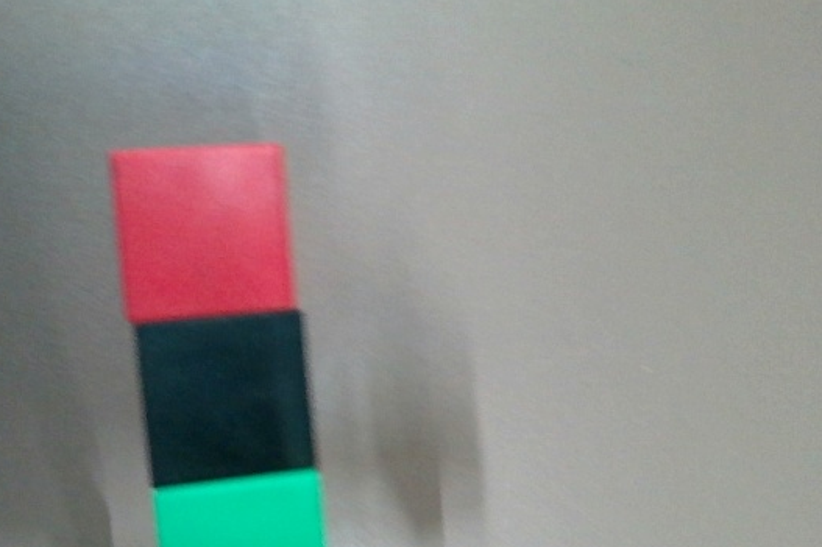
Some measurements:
The camera is separated from the small bright green solid cube at (x=242, y=539) by 4.9 inches.
In reality, the small matte black cube at (x=225, y=381) is 1.3 inches wide.
